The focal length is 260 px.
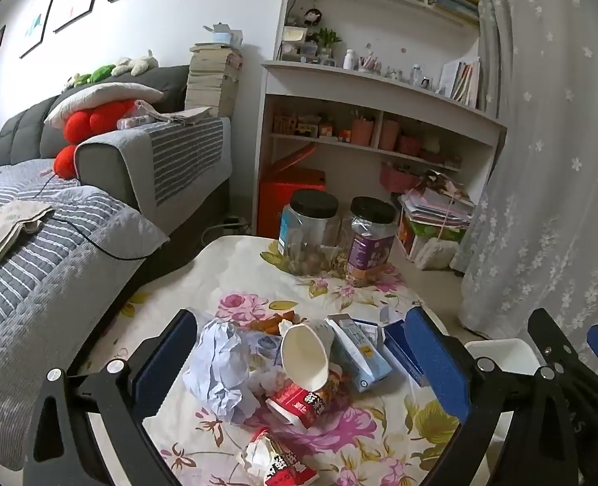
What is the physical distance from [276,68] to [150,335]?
85.2 centimetres

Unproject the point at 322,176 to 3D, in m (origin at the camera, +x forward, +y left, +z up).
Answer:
(1.161, -0.107, 0.308)

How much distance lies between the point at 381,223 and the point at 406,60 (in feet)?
3.672

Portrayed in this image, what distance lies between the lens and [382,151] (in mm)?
1091

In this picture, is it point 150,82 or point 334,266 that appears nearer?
point 334,266

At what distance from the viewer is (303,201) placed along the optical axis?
0.470 metres

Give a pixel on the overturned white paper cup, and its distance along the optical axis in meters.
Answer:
[306,353], 0.272 meters

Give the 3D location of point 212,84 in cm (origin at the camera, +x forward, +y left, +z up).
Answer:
(87.0, 36.0, 65.2)

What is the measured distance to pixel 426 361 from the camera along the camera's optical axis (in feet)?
0.284

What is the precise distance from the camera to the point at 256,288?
476 mm

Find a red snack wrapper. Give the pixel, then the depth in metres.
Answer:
(302,402), 0.257 metres

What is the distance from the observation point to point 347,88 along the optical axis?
75.3 centimetres

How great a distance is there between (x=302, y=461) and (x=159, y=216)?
660 mm

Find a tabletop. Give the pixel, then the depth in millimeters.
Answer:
(231, 272), 510 millimeters

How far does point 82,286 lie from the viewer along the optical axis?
29.6 cm

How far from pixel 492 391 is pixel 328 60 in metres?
1.218

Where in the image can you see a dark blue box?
[401, 348]

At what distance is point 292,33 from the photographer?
822 mm

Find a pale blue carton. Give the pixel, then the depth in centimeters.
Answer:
(361,353), 31.1 centimeters

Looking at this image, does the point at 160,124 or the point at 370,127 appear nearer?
the point at 160,124

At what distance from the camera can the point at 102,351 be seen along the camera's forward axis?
0.289 m

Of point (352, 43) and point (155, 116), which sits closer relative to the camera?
point (155, 116)
